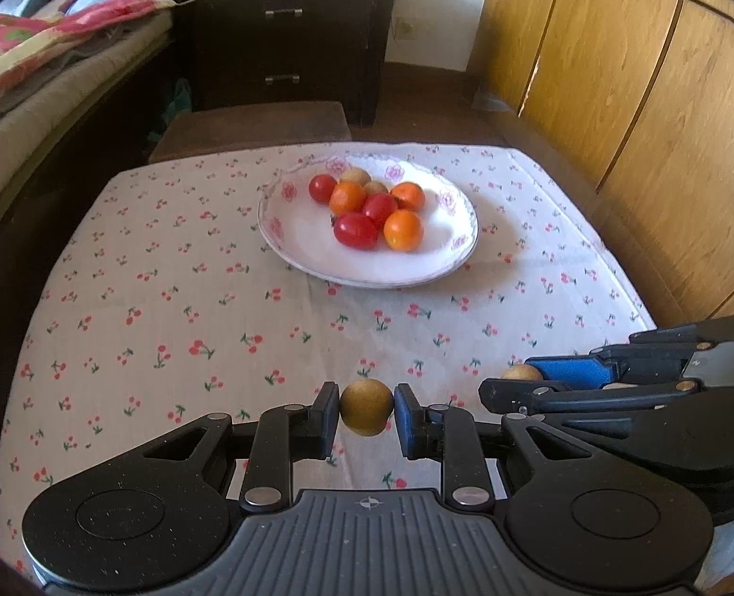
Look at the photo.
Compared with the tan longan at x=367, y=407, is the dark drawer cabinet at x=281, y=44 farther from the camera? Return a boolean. True
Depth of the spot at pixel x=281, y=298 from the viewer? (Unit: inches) 10.2 inches.
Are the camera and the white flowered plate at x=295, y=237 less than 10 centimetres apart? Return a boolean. False
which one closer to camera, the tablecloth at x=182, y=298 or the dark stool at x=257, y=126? The tablecloth.
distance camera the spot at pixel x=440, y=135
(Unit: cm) 102.6 centimetres.
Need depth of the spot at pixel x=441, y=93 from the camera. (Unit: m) 1.268 metres.
